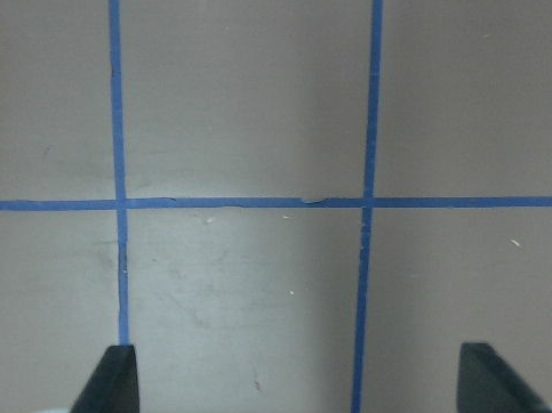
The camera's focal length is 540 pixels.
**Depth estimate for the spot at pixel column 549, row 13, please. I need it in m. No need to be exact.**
0.50 metres.

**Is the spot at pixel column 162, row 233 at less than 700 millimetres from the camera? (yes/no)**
Yes.

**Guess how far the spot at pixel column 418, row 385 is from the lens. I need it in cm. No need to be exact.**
55 centimetres.

